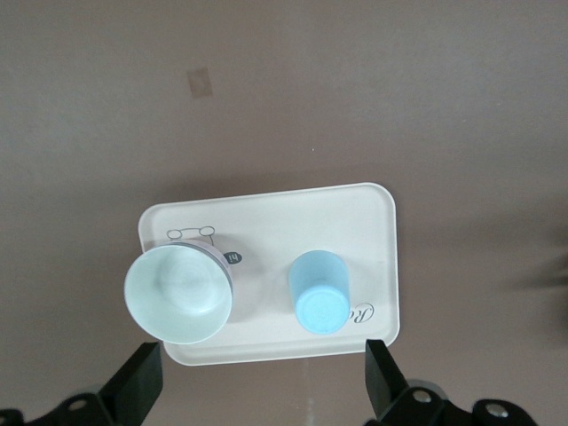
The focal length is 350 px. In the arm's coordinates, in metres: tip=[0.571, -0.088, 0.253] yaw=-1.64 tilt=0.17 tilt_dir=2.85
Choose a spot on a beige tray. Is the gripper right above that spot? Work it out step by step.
Beige tray: at (293, 212)
Where the gripper would land: (285, 214)
Offset right in the picture ~ 0.009 m
Offset up in the picture ~ 0.003 m
Picture right, in the arm's axes = (cos(yaw), sin(yaw)) = (cos(-1.64), sin(-1.64)) = (-0.069, -0.998)
Picture up, in the arm's axes = (-sin(yaw), cos(yaw)) = (0.998, -0.069)
Move = offset right * picture right + offset up * picture up = 0.009 * (-0.069, -0.998) + 0.003 * (0.998, -0.069) = (0.002, -0.009) m
New position = tip + move = (0.571, -0.088) + (0.002, -0.009) = (0.573, -0.097) m
Length of the move = sqrt(0.002**2 + (-0.009)**2) = 0.009 m
Lined up (within 0.02 m)? 0.009 < 0.02, so yes
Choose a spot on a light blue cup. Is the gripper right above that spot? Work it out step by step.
Light blue cup: at (320, 291)
Where the gripper would land: (285, 214)
Offset right in the picture ~ 0.037 m
Offset up in the picture ~ -0.059 m
Picture right, in the arm's axes = (cos(yaw), sin(yaw)) = (cos(-1.64), sin(-1.64)) = (-0.069, -0.998)
Picture up, in the arm's axes = (-sin(yaw), cos(yaw)) = (0.998, -0.069)
Move = offset right * picture right + offset up * picture up = 0.037 * (-0.069, -0.998) + (-0.059) * (0.998, -0.069) = (-0.061, -0.033) m
New position = tip + move = (0.571, -0.088) + (-0.061, -0.033) = (0.510, -0.121) m
Length of the move = sqrt((-0.061)**2 + (-0.033)**2) = 0.069 m
Lined up (within 0.02 m)? 0.069 >= 0.02, so no
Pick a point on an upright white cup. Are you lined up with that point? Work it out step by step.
Upright white cup: at (178, 293)
Where the gripper would land: (285, 214)
Offset right in the picture ~ -0.133 m
Offset up in the picture ~ -0.093 m
Picture right, in the arm's axes = (cos(yaw), sin(yaw)) = (cos(-1.64), sin(-1.64)) = (-0.069, -0.998)
Picture up, in the arm's axes = (-sin(yaw), cos(yaw)) = (0.998, -0.069)
Move = offset right * picture right + offset up * picture up = -0.133 * (-0.069, -0.998) + (-0.093) * (0.998, -0.069) = (-0.084, 0.139) m
New position = tip + move = (0.571, -0.088) + (-0.084, 0.139) = (0.487, 0.051) m
Length of the move = sqrt((-0.084)**2 + 0.139**2) = 0.162 m
Lined up (within 0.02 m)? 0.162 >= 0.02, so no
